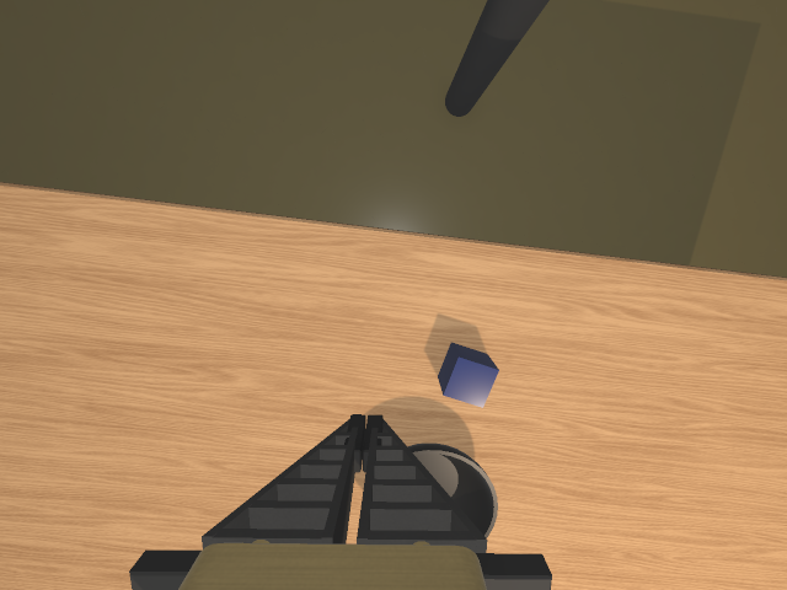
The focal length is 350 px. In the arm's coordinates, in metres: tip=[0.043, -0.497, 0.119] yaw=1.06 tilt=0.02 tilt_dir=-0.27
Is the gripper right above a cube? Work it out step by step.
Cube: at (467, 375)
Spot straight below the gripper: (377, 335)
Error right in the image ~ 0.064 m
Error up in the image ~ -0.018 m
Image right, in the arm's axes = (cos(yaw), sin(yaw)) = (cos(1.06), sin(1.06)) = (0.489, 0.872)
Image up, in the arm's axes = (-sin(yaw), cos(yaw)) = (-0.872, 0.489)
Move = error right * image right + error up * image up = 0.064 * (0.489, 0.872) + (-0.018) * (-0.872, 0.489) = (0.047, 0.047) m
New position = tip + move = (0.043, -0.497) + (0.047, 0.047) = (0.090, -0.450) m
Length of the move = sqrt(0.047**2 + 0.047**2) = 0.066 m
Lined up (within 0.02 m)? 0.066 >= 0.02, so no
